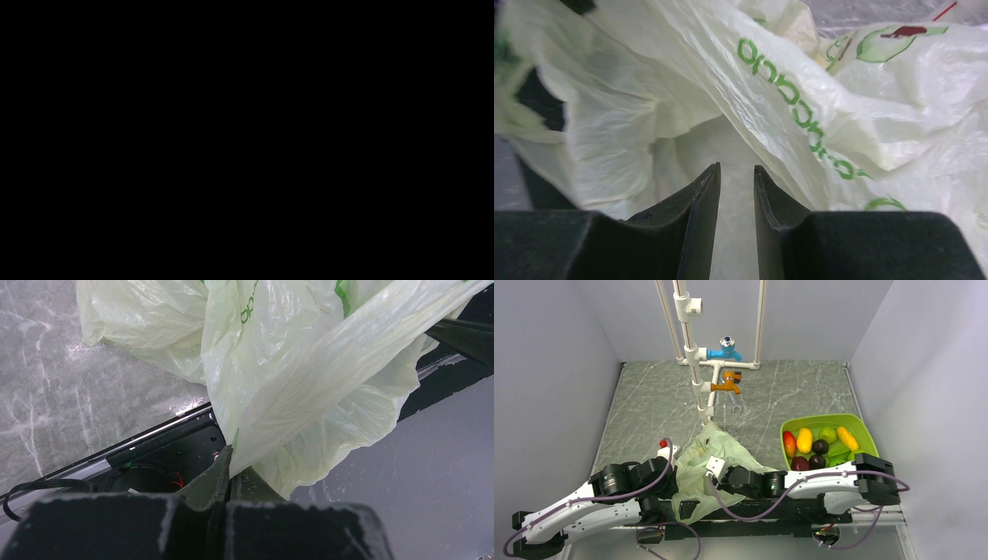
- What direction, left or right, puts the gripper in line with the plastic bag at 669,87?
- Looks like left.
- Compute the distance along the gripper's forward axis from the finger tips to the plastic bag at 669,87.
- Roughly 6.6 cm.
